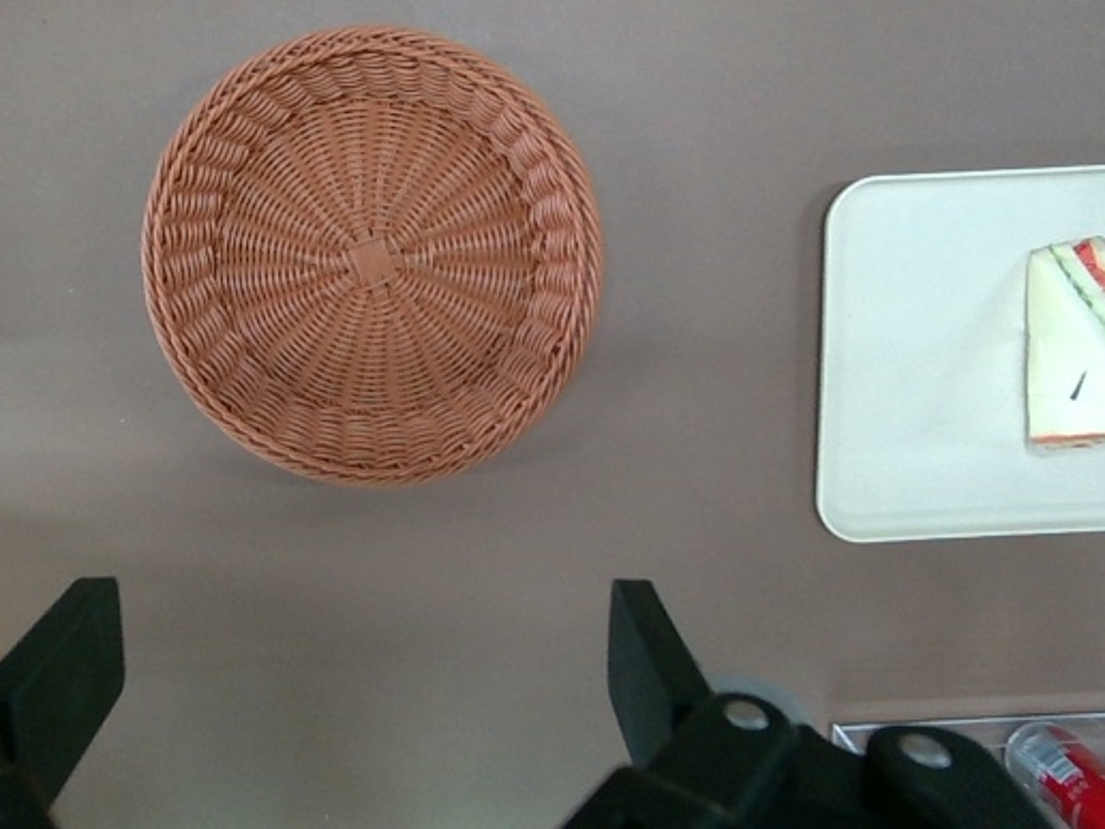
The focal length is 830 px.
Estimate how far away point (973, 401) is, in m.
0.595
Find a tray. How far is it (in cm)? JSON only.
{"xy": [921, 358], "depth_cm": 59.0}
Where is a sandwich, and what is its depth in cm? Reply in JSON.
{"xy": [1071, 348], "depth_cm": 58.7}
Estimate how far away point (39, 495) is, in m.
0.614
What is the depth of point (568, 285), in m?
0.537
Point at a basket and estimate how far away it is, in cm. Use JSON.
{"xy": [369, 255], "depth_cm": 57.1}
